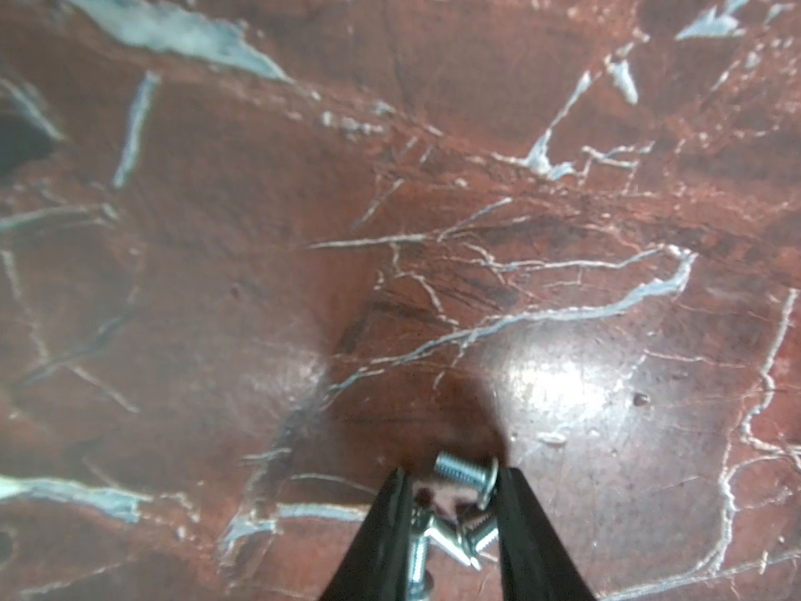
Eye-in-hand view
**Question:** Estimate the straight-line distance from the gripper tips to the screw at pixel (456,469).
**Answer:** 0.4 cm

